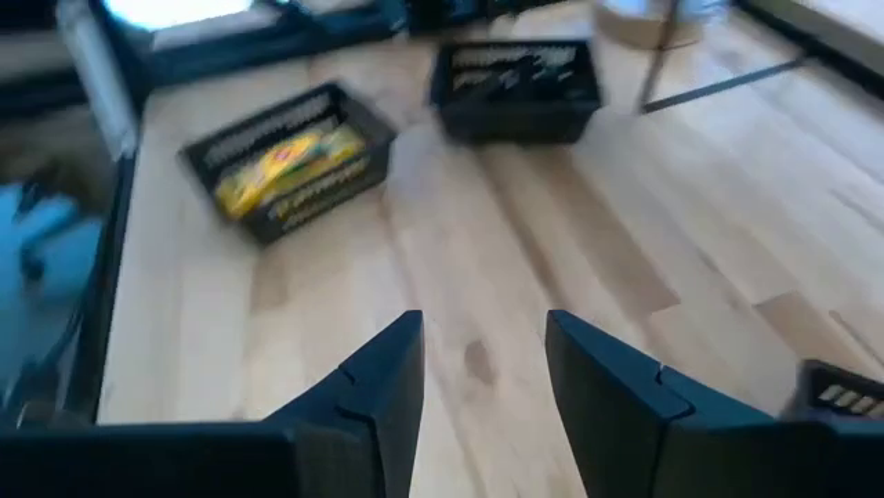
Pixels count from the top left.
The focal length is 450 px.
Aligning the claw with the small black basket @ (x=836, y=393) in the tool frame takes 19.3 centimeters to the right and 9.9 centimeters down.
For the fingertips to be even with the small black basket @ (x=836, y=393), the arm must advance 9.7 centimeters.
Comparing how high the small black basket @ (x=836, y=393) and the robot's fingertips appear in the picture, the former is lower.
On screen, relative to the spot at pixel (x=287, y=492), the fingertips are higher.
